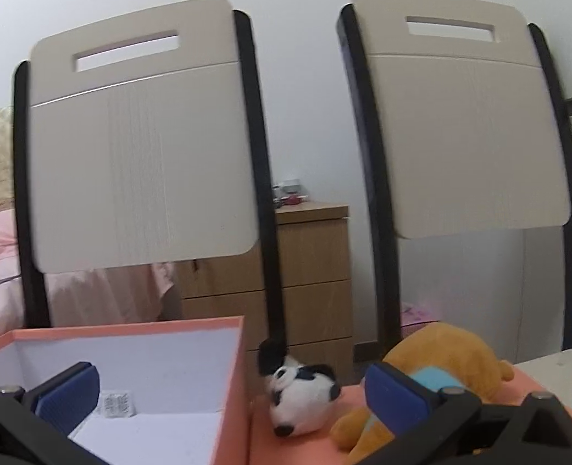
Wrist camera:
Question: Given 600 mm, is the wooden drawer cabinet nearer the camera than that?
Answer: no

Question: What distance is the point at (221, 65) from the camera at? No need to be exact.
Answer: about 459 mm

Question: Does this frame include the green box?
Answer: no

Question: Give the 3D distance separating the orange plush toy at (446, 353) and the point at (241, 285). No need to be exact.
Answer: about 630 mm

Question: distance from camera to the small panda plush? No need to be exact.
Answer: about 307 mm

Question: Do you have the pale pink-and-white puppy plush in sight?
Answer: no

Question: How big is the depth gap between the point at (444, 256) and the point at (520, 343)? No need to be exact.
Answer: about 340 mm

